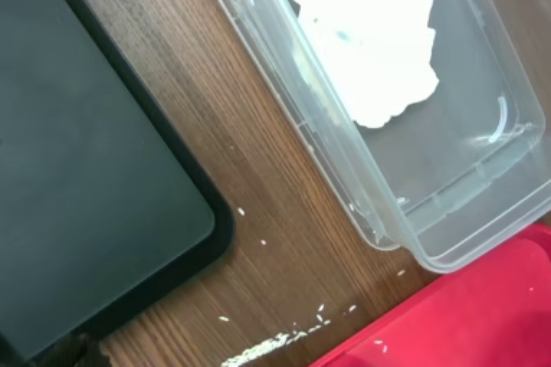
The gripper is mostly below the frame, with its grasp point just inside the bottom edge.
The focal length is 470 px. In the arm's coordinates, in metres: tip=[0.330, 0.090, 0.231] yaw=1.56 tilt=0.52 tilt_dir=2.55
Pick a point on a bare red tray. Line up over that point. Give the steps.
Bare red tray: at (453, 351)
Spot straight below the gripper: (225, 231)
Gap right in the image ~ 0.187 m
Gap up in the image ~ -0.105 m
Image right, in the arm's axes = (cos(yaw), sin(yaw)) = (cos(1.56), sin(1.56)) = (0.011, 1.000)
Image up, in the arm's axes = (-sin(yaw), cos(yaw)) = (-1.000, 0.011)
Move = gap right * image right + gap up * image up = 0.187 * (0.011, 1.000) + (-0.105) * (-1.000, 0.011) = (0.107, 0.186) m
New position = tip + move = (0.330, 0.090) + (0.107, 0.186) = (0.437, 0.276) m
Distance to move = sqrt(0.107**2 + 0.186**2) = 0.215 m
Lined up before the move (within 0.02 m)? 0.215 >= 0.02, so no
